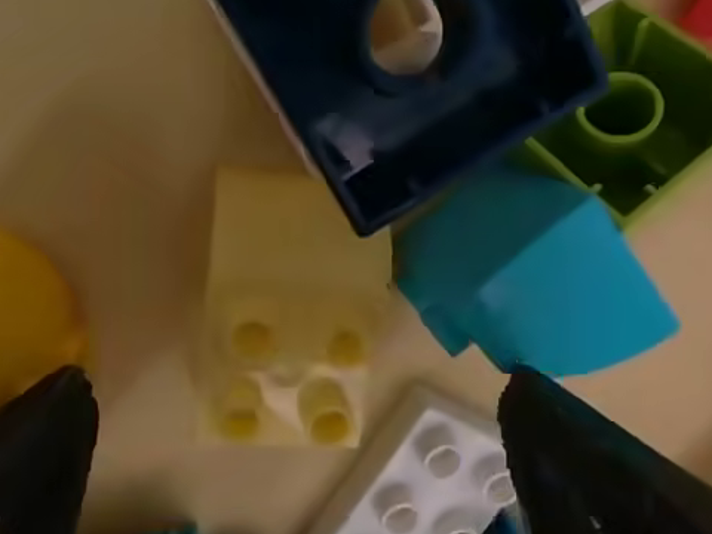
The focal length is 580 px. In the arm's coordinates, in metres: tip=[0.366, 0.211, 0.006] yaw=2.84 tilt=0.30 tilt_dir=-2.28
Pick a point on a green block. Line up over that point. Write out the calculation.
Green block: at (675, 106)
Where the gripper would land: (291, 386)
Gap right in the image ≈ 0.068 m
Gap up in the image ≈ 0.046 m
Image right, in the arm's axes = (cos(yaw), sin(yaw)) = (cos(2.84), sin(2.84)) = (-0.955, 0.297)
Image up, in the arm's axes = (-sin(yaw), cos(yaw)) = (-0.297, -0.955)
Move = gap right × image right + gap up × image up = 0.068 × (-0.955, 0.297) + 0.046 × (-0.297, -0.955) = (-0.079, -0.024) m
Target = tip + move = (0.366, 0.211) + (-0.079, -0.024) = (0.287, 0.187) m
Distance to move = √((-0.079)² + (-0.024)²) = 0.083 m
Lined up before moving (within 0.02 m)? 0.083 ≥ 0.02, so no
